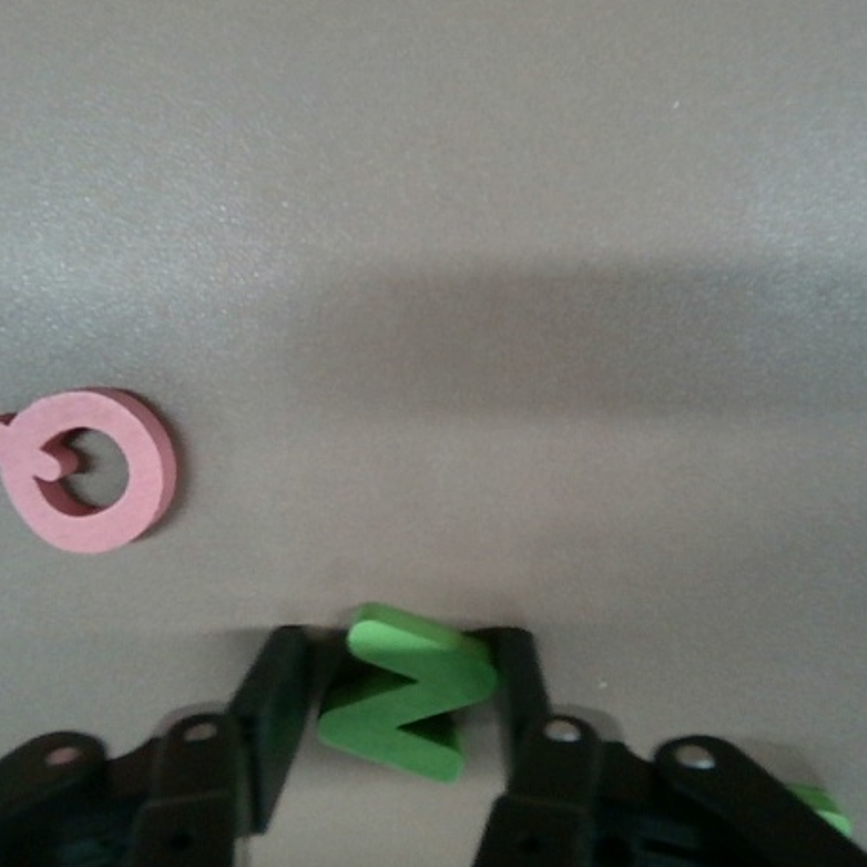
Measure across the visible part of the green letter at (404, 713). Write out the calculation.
True size ≈ 3.1 cm
Endpoints: (387, 763), (435, 623)
Apparent size = √((435 − 387)² + (763 − 623)²) = 148 px
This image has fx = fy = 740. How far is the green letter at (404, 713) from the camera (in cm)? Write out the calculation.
Distance from the camera = focal length × true size ÷ apparent size = 740 × 3.1 ÷ 148 = 15.5 cm
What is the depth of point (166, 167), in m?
0.14
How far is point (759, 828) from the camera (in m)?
0.09
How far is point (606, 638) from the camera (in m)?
0.15
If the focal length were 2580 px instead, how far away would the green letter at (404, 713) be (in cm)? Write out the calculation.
Distance from the camera = focal length × true size ÷ apparent size = 2580 × 3.1 ÷ 148 = 54.0 cm
